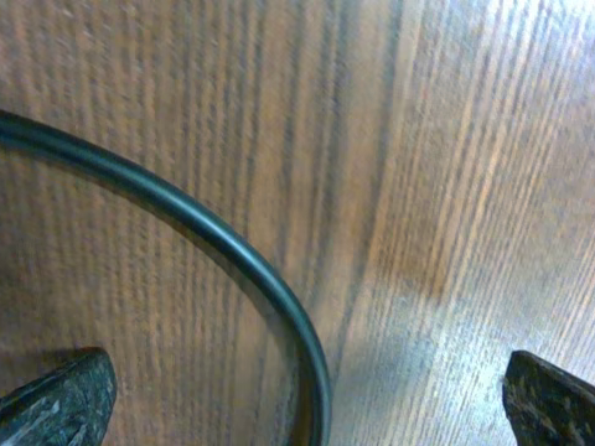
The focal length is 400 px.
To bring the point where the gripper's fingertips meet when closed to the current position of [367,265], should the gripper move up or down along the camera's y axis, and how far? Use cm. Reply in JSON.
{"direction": "up", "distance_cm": 2.4}

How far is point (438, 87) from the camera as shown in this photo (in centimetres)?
8.3

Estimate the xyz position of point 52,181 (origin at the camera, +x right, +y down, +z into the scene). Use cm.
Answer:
(-4.8, -0.8, 8.1)

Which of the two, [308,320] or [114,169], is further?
[308,320]

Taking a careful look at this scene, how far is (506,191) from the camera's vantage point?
0.095 m

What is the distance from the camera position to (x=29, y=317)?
0.092 metres

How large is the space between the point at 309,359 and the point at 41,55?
88 millimetres

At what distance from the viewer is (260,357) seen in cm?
10.5

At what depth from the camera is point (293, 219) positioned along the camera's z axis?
0.091m

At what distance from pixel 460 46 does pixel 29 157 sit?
8.8 cm

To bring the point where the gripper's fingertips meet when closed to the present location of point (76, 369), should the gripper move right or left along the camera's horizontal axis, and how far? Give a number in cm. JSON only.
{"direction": "left", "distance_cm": 4.8}

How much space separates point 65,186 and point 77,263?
1.7 centimetres

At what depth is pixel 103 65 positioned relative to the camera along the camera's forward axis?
7.4 cm

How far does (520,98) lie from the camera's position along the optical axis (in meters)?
0.086

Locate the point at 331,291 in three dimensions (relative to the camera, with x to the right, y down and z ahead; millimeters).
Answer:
(9, 17, 100)

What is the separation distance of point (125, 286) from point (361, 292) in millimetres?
56

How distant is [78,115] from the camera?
76mm

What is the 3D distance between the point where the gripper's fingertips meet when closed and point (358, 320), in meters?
0.019

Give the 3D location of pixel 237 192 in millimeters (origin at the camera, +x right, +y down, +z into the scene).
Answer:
(-13, -6, 86)

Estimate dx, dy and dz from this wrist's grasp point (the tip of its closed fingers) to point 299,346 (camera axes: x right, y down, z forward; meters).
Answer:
(-0.002, -0.003, 0.009)

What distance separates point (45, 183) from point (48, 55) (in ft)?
0.080

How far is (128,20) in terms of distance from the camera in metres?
0.071

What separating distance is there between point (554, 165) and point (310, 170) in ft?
0.195
